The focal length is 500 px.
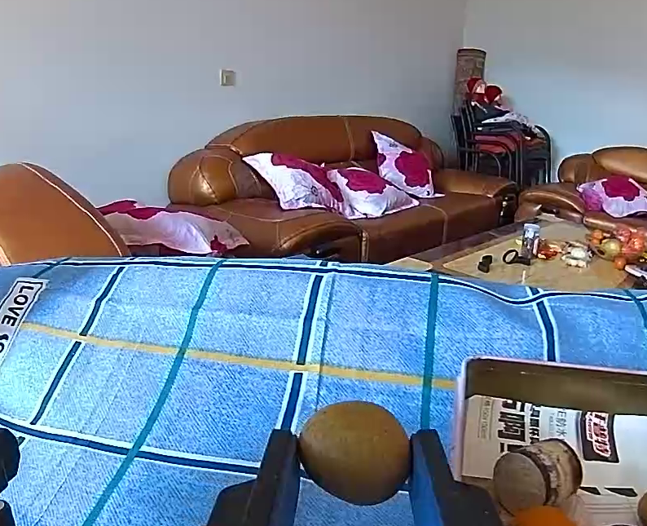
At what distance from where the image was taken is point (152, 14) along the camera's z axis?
2256mm

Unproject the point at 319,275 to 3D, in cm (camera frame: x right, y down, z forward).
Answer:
(-0.3, 0.9, 35.3)

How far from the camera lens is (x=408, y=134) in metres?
3.448

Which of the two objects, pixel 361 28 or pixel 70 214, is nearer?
pixel 70 214

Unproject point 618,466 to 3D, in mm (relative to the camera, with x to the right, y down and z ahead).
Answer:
(166, 111, 229)

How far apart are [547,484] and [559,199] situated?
329.7cm

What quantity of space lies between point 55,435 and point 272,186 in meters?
2.111

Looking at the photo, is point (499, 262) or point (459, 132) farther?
point (459, 132)

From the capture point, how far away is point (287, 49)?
2929 mm

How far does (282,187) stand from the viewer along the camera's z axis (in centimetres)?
228.2

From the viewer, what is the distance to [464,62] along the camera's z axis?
4.240m

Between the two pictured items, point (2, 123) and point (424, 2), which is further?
point (424, 2)

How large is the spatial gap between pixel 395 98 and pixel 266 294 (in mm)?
3655

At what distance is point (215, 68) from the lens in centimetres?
261.3

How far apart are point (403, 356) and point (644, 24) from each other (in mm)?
4349

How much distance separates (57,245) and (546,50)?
417.2 cm

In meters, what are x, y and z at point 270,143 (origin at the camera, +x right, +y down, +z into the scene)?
(-0.289, -0.644, 2.646)

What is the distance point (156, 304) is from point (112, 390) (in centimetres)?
7.3

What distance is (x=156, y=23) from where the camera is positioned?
228.8cm

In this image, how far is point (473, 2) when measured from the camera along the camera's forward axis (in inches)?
162.04

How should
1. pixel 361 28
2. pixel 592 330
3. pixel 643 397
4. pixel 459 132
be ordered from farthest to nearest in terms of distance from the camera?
pixel 459 132 > pixel 361 28 > pixel 592 330 > pixel 643 397

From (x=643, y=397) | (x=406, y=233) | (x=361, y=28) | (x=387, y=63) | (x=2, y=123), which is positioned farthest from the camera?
(x=387, y=63)

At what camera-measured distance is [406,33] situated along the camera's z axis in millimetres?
3664
